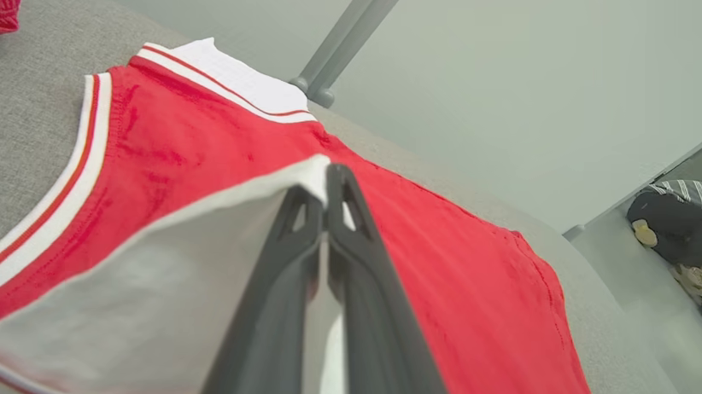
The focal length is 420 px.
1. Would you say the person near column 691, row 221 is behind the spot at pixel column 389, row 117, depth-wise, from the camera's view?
Yes
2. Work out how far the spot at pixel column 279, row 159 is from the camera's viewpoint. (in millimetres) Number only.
301
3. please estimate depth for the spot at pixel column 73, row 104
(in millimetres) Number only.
219
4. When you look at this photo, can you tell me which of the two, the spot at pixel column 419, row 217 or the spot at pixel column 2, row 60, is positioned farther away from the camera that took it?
spot at pixel column 419, row 217
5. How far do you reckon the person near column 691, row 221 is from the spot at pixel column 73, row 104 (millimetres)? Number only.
3137
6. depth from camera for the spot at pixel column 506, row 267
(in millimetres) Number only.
417
